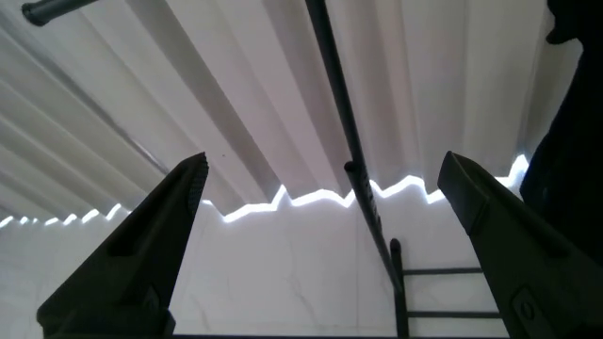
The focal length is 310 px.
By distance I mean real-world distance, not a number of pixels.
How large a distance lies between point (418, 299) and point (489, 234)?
100.0cm

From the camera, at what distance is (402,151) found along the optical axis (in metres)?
1.144

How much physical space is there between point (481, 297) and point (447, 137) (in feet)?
1.743

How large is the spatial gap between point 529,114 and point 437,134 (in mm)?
266

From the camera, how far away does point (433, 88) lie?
88.6cm

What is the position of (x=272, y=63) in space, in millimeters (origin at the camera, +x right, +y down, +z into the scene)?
(-70, -294, 853)

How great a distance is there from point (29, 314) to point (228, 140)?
1.414 meters

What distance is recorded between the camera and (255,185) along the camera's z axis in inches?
52.15

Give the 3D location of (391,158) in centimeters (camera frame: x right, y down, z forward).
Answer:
(35.4, -4.0, 116.2)

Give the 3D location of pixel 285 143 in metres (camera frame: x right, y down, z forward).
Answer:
(-0.044, -0.093, 1.118)

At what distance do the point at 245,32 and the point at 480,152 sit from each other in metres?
0.877

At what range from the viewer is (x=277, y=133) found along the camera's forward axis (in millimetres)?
1081

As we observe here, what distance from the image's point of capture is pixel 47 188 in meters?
1.594

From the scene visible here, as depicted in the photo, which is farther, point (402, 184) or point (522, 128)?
point (402, 184)

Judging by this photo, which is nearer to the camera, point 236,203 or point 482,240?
point 482,240

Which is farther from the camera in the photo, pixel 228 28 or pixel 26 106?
pixel 26 106

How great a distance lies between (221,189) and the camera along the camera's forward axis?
4.457ft

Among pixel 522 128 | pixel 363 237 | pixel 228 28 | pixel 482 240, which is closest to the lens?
pixel 482 240

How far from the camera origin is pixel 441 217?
114.7 cm

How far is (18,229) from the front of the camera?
192.8 cm

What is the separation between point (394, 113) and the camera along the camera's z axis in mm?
1025

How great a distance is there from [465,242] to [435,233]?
10.2 centimetres

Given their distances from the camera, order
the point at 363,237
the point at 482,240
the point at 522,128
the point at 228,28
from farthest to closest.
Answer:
the point at 363,237, the point at 522,128, the point at 228,28, the point at 482,240
